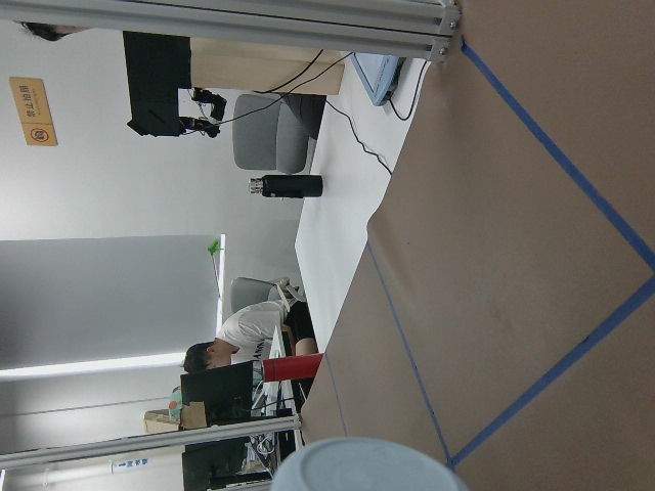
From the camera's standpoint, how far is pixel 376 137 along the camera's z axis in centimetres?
108.2

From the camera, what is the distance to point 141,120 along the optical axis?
49.43 inches

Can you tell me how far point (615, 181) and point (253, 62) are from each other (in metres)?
1.027

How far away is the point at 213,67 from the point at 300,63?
0.224 meters

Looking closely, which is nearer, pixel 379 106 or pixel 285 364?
pixel 379 106

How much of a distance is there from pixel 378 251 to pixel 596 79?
1.582ft

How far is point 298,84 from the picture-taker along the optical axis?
50.54 inches

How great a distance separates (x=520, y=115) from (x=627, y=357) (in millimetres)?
246

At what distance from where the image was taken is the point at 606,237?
0.382 meters

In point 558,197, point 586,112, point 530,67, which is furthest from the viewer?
point 530,67

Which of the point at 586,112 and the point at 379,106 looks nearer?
the point at 586,112

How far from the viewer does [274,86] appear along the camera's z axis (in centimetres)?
127.8

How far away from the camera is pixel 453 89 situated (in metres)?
0.583

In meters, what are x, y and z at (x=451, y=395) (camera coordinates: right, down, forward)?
(0.160, 0.197, 0.617)

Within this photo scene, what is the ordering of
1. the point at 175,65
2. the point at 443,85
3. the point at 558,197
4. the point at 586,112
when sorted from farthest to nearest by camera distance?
1. the point at 175,65
2. the point at 443,85
3. the point at 558,197
4. the point at 586,112

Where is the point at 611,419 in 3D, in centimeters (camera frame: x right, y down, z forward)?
(23.0, 14.3, 38.3)

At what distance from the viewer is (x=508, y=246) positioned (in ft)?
1.635

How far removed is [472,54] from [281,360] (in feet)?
3.318

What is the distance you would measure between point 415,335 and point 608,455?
13.32 inches

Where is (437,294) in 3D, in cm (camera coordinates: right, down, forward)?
(14.7, 6.8, 64.1)

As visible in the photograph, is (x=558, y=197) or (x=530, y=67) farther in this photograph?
(x=530, y=67)

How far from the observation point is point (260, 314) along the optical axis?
2.907m

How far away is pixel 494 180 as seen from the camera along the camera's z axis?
0.515 m
